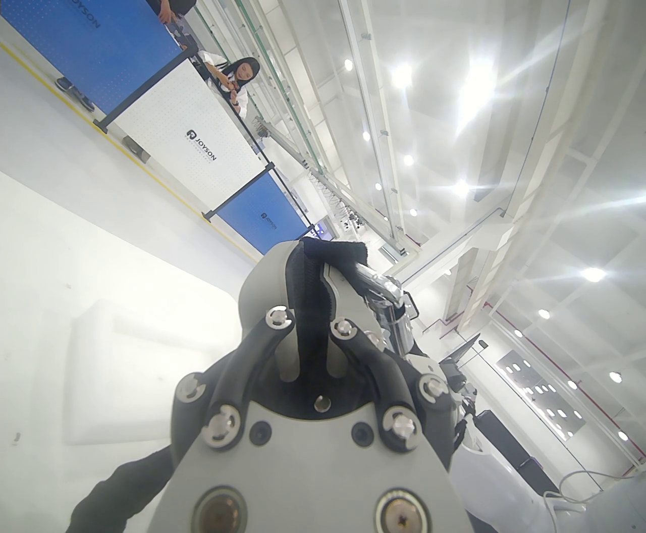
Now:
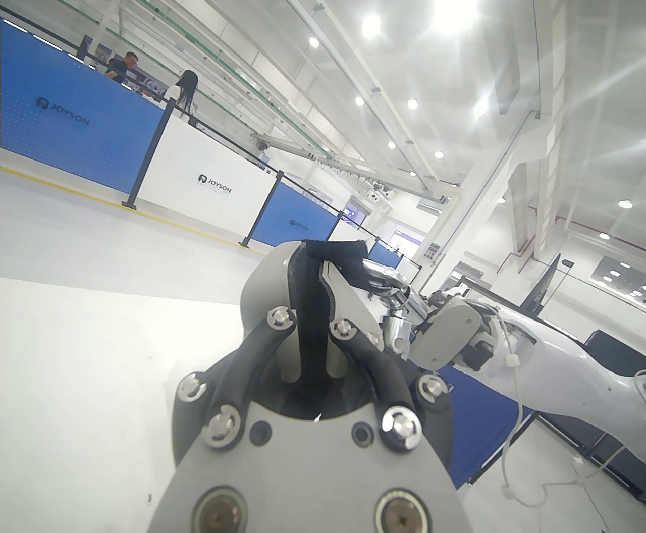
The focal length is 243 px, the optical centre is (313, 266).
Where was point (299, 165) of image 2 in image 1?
[290, 166]
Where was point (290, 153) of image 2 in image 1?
[286, 152]
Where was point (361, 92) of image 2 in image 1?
[371, 129]
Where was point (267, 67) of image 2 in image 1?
[297, 64]
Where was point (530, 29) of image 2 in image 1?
[527, 140]
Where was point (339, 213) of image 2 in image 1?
[310, 225]
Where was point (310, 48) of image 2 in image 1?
[343, 68]
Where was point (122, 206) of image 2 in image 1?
[94, 124]
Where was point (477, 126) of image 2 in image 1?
[452, 203]
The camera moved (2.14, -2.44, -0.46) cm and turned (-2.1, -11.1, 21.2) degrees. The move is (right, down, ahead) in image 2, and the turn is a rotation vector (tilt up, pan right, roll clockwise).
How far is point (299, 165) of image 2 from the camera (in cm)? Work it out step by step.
Match in image 1: (290, 166)
Lens distortion: small
With the camera's turn undone = (290, 166) rotated by (2.1, 11.1, -21.2) degrees = (300, 164)
Shift in x = 300 - 299 = 1 px, too small to triangulate
Estimated depth ≈ 637.7 cm
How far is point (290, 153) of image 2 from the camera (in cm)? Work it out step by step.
Match in image 1: (286, 152)
Lens distortion: small
With the camera's turn undone = (286, 152) rotated by (2.1, 11.1, -21.2) degrees = (291, 152)
Shift in x = 291 - 290 = 1 px, too small to triangulate
Estimated depth ≈ 638.4 cm
